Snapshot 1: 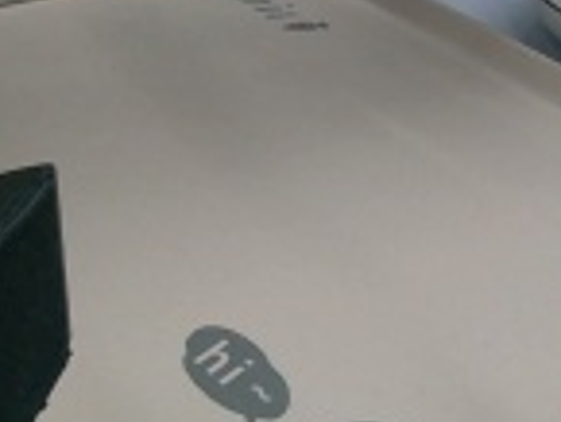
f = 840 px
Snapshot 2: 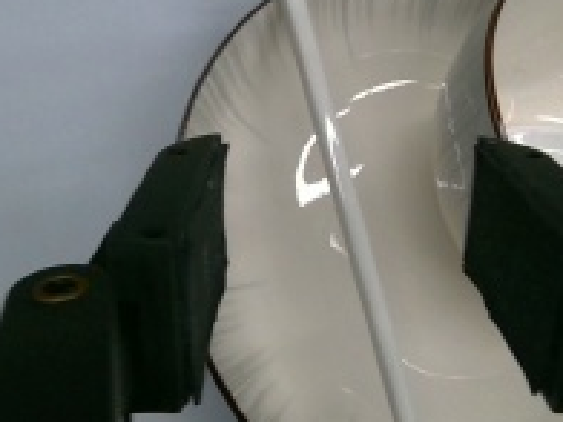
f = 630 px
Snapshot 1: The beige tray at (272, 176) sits 270 mm from the camera.
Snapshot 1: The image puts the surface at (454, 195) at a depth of 267 mm.
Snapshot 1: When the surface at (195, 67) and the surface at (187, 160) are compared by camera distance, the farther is the surface at (195, 67).
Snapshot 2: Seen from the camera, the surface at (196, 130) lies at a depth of 166 mm.
